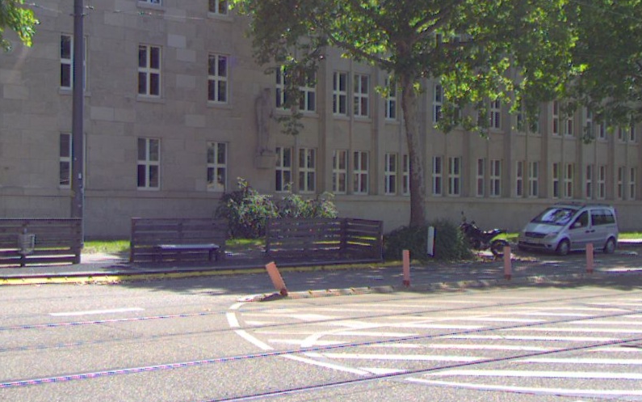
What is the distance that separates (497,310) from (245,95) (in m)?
23.7

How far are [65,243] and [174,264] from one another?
9.16 feet

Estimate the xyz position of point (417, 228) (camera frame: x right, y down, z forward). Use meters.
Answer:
(2.89, 0.82, 25.92)

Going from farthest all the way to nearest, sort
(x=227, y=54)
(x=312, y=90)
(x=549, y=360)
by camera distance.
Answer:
(x=312, y=90), (x=227, y=54), (x=549, y=360)

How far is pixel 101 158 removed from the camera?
2915 cm

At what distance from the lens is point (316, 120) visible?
120 ft

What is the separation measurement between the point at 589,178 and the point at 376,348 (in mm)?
45883

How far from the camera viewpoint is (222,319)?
32.9ft

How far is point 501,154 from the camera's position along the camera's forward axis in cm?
4552

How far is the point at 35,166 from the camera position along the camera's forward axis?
89.8 ft

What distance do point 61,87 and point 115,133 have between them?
2.73 metres

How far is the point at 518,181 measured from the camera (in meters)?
46.8

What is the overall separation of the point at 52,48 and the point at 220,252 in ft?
37.6

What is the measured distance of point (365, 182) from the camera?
38889 mm

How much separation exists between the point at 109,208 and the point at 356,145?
1431 cm

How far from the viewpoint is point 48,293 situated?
41.2ft

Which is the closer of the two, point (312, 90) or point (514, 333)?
point (514, 333)

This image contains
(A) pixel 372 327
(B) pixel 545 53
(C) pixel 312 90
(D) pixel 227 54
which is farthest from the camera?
(C) pixel 312 90

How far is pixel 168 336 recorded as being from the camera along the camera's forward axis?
832 centimetres

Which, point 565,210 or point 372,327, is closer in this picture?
point 372,327

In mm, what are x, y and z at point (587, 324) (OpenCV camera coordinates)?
(3163, 1439, 10380)

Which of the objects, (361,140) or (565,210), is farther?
(361,140)

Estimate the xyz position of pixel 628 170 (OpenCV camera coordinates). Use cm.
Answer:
(1903, -187, 5452)
